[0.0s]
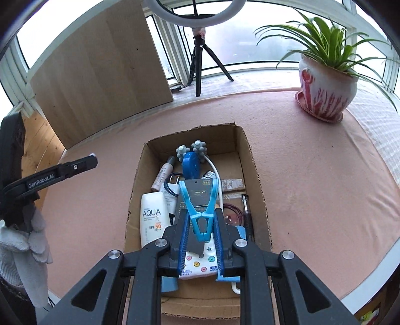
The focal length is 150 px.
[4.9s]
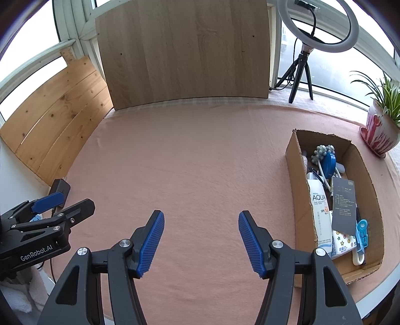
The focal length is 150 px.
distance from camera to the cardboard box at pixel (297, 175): 21.1cm
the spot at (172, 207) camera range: 24.6cm
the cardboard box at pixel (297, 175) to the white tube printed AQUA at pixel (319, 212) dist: 7.2cm
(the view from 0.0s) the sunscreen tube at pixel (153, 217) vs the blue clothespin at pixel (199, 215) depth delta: 8.7cm
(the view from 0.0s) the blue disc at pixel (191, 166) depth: 22.7cm
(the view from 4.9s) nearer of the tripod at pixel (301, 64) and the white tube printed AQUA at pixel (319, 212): The white tube printed AQUA
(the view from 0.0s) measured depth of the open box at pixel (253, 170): 19.1cm
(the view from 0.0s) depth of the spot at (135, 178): 22.0cm
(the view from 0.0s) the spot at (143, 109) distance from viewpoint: 45.7cm
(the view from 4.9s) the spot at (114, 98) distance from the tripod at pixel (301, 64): 65.8cm
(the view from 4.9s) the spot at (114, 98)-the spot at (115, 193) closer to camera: The spot at (115, 193)
